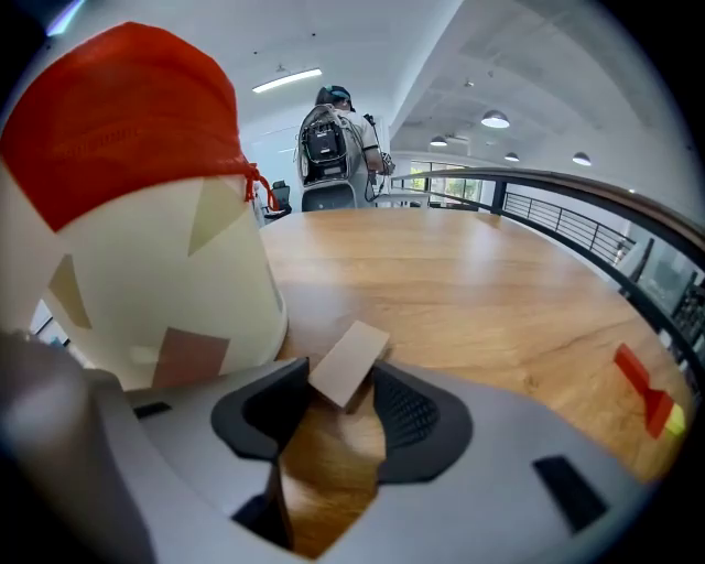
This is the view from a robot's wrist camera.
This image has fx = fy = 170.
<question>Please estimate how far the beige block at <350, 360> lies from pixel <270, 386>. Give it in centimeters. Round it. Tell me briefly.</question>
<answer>6 centimeters</answer>
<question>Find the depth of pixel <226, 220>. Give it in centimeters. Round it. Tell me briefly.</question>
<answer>7 centimeters.</answer>
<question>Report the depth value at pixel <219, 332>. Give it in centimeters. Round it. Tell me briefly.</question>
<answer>Approximately 7 centimeters.</answer>
